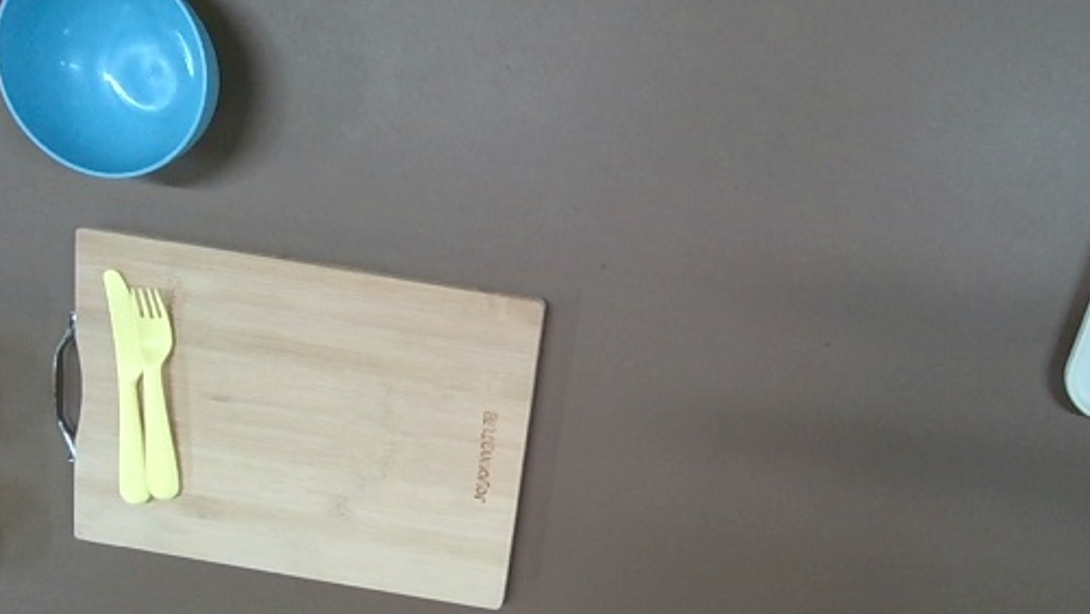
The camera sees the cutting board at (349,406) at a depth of 60.6 centimetres.
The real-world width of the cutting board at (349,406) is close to 32.4 centimetres.
